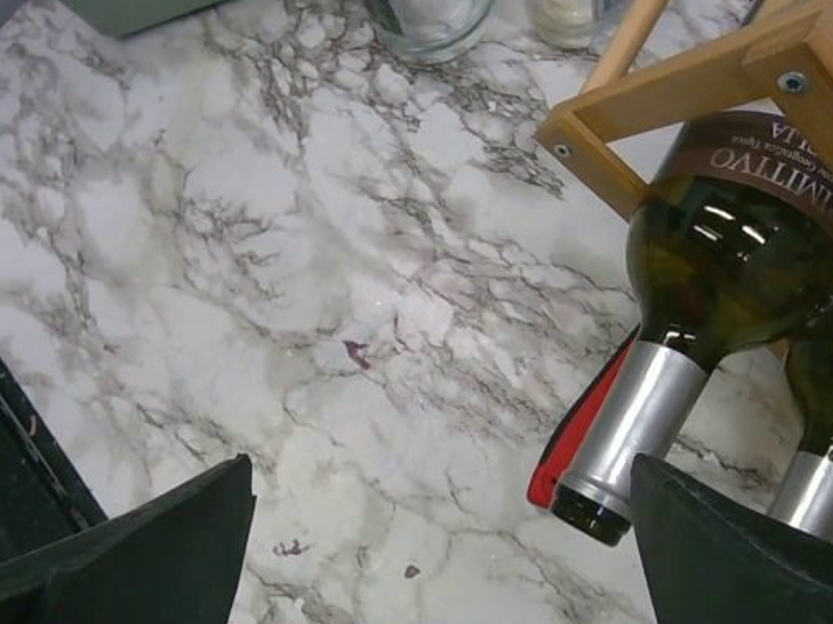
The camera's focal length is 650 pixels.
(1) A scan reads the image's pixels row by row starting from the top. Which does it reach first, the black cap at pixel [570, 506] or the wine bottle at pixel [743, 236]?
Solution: The wine bottle.
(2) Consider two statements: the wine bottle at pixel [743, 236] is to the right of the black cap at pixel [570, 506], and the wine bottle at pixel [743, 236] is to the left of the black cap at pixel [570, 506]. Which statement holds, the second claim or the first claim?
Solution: The first claim.
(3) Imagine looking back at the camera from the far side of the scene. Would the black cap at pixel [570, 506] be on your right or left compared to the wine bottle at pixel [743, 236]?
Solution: Right.
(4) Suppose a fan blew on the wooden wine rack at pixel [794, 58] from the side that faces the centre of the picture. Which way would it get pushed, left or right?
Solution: Right.
